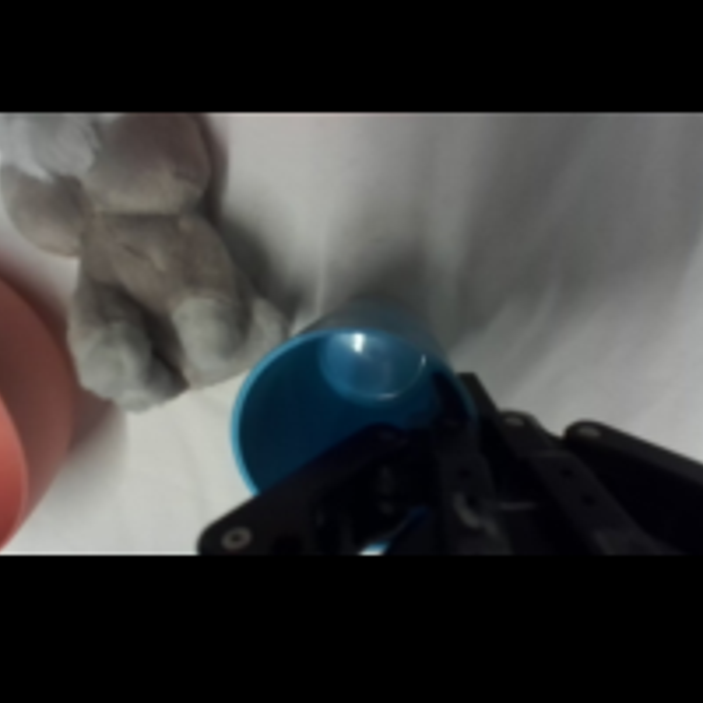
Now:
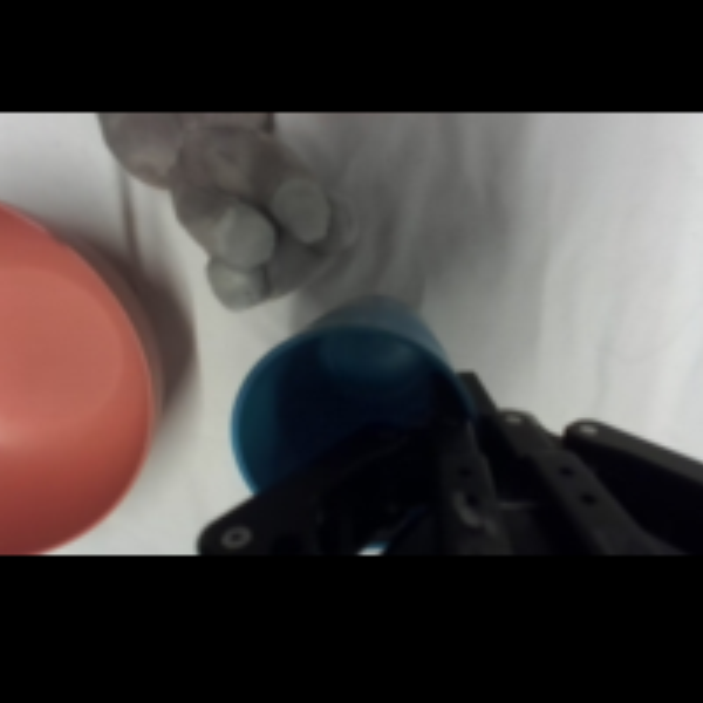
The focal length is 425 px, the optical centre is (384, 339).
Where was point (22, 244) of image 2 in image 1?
out of view
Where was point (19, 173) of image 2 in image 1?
out of view
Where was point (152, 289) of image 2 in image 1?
hidden
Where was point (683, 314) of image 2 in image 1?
hidden
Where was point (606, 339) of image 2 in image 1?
hidden
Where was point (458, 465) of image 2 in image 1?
on the gripper
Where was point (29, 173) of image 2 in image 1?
out of view
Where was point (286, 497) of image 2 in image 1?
on the gripper
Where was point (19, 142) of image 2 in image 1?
out of view
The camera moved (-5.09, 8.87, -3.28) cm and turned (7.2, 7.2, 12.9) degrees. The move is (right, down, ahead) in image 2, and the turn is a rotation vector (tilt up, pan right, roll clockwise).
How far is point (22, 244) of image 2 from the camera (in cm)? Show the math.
Same point in image 1: out of view, so can't triangulate
Depth ≈ 22.2 cm
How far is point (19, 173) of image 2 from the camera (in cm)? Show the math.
Same point in image 1: out of view, so can't triangulate
Depth ≈ 21.8 cm
